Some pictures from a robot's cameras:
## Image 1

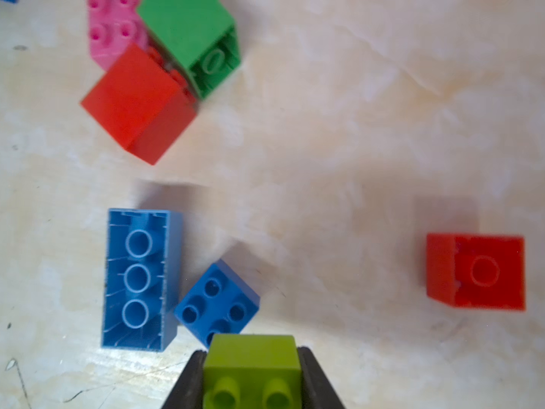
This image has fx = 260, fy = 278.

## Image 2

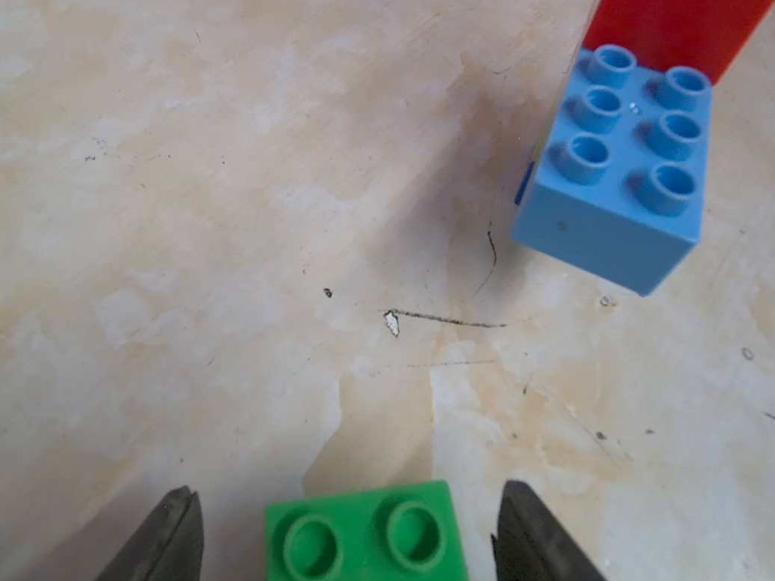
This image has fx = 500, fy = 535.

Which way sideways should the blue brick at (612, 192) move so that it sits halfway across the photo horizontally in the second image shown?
Left.
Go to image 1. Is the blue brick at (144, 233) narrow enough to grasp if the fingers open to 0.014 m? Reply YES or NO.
NO.
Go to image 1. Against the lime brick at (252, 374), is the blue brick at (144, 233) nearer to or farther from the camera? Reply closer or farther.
Farther.
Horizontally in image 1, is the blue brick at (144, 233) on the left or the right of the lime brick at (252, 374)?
Left.
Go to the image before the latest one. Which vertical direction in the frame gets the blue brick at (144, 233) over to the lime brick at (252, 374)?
Down.
